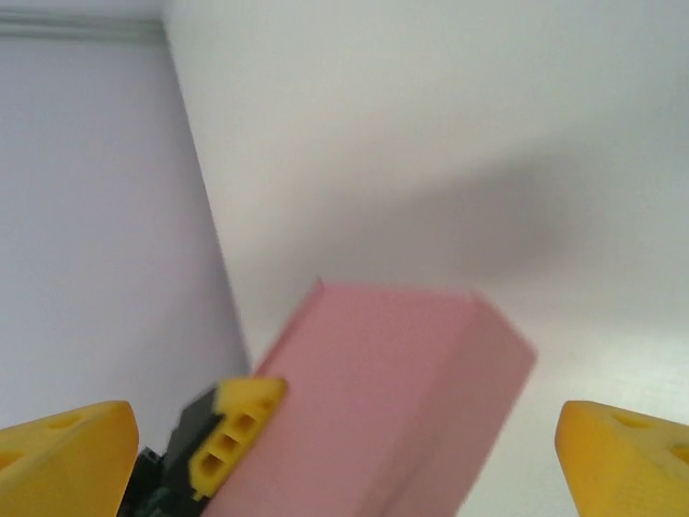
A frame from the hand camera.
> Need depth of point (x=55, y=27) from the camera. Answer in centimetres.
68.8
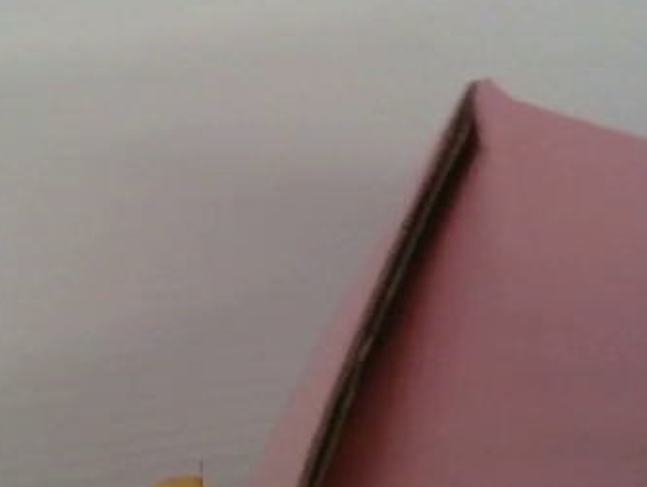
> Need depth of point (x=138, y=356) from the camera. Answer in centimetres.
16.5
